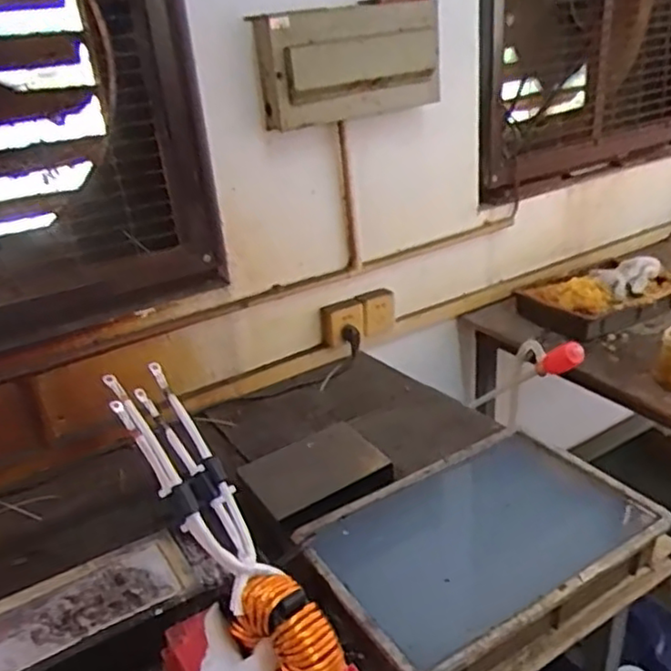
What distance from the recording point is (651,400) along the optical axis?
4.286ft

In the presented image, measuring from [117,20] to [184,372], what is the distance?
0.627 meters

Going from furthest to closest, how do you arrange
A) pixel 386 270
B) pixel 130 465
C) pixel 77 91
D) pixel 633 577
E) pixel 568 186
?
pixel 568 186 > pixel 386 270 > pixel 77 91 > pixel 130 465 > pixel 633 577

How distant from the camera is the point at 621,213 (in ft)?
6.339

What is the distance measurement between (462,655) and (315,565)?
0.714 feet

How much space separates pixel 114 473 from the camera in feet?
3.916

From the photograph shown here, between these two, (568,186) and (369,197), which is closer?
(369,197)

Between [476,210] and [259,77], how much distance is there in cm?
63.9

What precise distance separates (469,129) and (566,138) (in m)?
0.425

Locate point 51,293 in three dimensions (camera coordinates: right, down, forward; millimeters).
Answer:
(-497, -72, 1178)

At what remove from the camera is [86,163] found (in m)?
1.456

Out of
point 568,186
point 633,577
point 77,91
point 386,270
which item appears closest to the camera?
point 633,577

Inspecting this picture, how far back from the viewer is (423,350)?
1656 millimetres

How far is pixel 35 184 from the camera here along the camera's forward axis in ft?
4.749

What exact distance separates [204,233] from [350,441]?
49.2 cm

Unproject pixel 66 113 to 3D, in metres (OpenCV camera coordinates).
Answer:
(-0.571, -0.471, 1.451)

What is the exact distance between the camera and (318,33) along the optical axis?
4.044ft

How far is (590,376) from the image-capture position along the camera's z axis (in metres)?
1.407

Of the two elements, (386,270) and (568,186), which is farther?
(568,186)

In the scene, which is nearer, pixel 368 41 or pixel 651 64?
pixel 368 41

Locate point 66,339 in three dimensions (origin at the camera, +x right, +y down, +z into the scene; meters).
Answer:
(-0.485, 0.007, 1.207)

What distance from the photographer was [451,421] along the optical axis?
1275 mm

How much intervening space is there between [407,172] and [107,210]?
0.634 metres
